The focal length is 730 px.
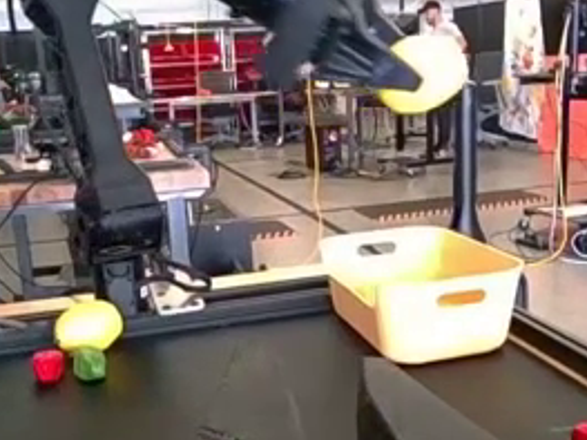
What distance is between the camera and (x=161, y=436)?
1.718ft

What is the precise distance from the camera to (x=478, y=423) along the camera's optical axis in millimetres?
522

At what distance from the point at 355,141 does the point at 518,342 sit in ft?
14.081

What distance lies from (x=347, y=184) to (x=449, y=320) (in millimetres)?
4014

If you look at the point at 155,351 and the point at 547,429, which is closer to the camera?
the point at 547,429

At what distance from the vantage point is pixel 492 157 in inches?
196.93

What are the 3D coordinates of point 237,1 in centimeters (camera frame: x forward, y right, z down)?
(53.5, -4.1, -15.7)

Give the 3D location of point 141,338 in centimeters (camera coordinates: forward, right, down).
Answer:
(73.9, -15.7, 12.3)

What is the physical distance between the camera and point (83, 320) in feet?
2.237

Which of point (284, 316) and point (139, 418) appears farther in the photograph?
point (284, 316)

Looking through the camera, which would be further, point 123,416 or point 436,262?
point 436,262

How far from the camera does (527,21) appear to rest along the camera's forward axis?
4504 millimetres

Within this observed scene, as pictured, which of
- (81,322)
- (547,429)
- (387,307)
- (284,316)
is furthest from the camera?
(284,316)

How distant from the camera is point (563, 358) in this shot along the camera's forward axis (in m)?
0.619

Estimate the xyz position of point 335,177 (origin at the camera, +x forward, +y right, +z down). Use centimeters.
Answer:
(478.5, 27.4, -27.0)

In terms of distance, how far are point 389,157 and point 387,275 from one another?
4.252 m

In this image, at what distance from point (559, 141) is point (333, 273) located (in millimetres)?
3620

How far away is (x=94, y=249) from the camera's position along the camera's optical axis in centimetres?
73.4

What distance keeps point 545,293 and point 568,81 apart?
1174 millimetres

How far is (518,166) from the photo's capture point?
4805mm

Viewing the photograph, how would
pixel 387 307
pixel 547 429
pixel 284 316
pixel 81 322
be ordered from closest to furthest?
pixel 547 429 → pixel 387 307 → pixel 81 322 → pixel 284 316

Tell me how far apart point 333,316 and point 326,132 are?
4.310 m

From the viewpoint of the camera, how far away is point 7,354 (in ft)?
2.320
